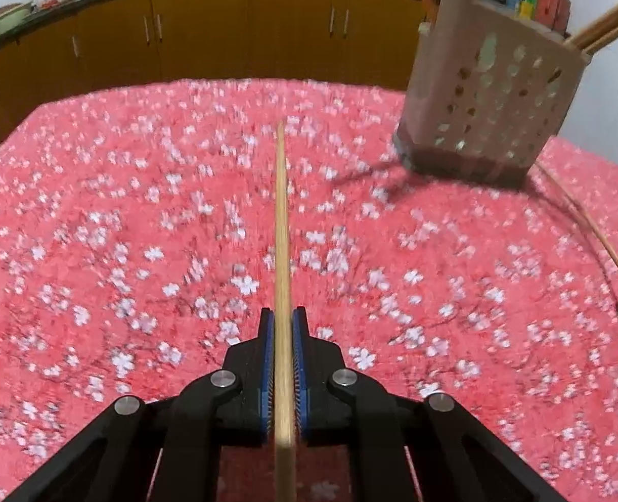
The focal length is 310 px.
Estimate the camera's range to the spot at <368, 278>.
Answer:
0.166 meters
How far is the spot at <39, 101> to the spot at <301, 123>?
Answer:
1.672 meters
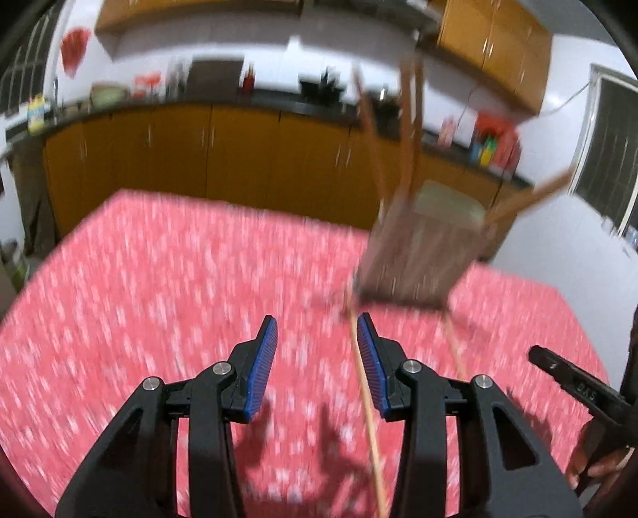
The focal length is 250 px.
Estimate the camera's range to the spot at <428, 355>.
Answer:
0.250 meters
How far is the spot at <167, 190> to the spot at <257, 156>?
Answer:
0.630 meters
